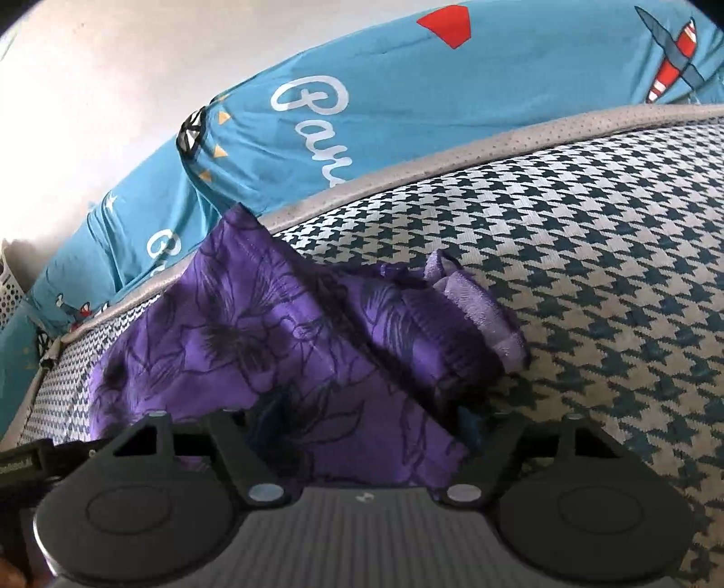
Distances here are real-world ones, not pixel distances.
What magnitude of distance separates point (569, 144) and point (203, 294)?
355 millimetres

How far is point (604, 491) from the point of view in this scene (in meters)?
0.05

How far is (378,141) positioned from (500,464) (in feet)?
1.11

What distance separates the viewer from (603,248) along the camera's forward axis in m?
0.19

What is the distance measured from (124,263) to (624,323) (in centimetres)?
63.6

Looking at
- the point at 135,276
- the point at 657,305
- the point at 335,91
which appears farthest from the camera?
the point at 135,276

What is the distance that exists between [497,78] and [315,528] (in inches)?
15.08

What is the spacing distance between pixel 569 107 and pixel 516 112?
0.215 ft

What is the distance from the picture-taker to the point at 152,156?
0.36 metres

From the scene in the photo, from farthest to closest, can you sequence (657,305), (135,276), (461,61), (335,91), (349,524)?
(135,276), (335,91), (461,61), (657,305), (349,524)

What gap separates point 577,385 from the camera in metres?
0.15

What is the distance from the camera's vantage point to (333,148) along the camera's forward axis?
336mm

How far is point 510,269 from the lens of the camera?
0.21m

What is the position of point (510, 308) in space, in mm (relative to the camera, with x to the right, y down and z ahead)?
(88, -3, 194)

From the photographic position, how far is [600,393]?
0.14 m

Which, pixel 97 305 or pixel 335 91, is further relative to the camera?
pixel 97 305

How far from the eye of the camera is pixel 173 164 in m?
0.36

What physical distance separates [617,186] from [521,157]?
10.2cm

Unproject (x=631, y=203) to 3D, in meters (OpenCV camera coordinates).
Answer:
(0.208, -0.086, 0.195)

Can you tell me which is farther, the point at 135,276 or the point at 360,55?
the point at 135,276

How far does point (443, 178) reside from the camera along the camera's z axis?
0.984ft

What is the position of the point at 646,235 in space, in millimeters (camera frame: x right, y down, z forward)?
(199, -55, 175)

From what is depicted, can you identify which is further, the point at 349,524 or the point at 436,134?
the point at 436,134
